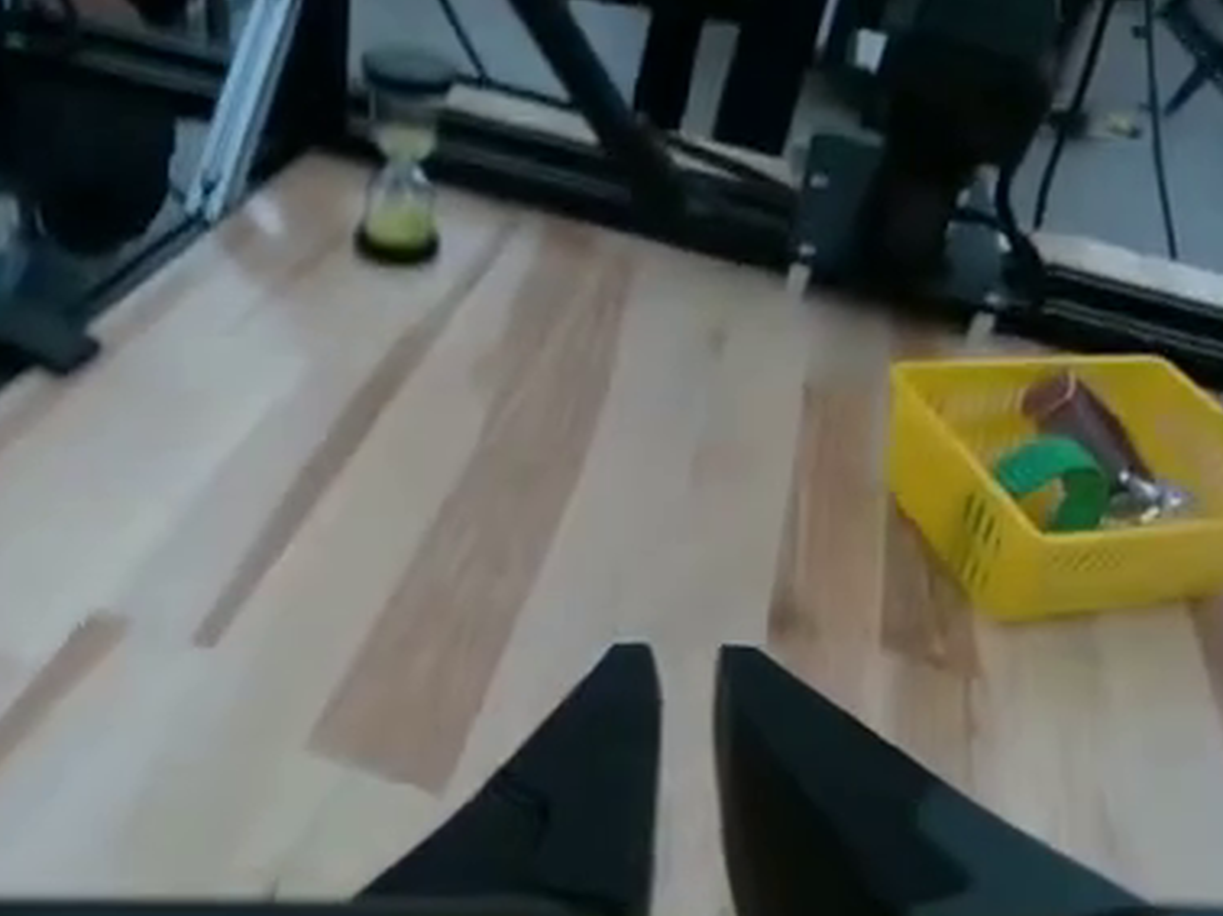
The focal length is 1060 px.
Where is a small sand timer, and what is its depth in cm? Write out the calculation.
Pixel: (409, 79)
Opposite edges: (402, 264), (409, 50)
Span in the image = √((409 − 402)² + (264 − 50)²) = 214 px
True span ≈ 10.4 cm
Depth = focal length × true span ÷ span in the image = 1060 × 10.4 ÷ 214 = 51.5 cm
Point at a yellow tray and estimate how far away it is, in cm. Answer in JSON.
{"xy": [1033, 574], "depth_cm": 38.9}
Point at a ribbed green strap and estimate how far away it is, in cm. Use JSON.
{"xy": [1049, 461], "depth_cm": 39.7}
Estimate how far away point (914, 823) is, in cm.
6.8
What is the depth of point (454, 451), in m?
0.446
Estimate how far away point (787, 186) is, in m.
0.675
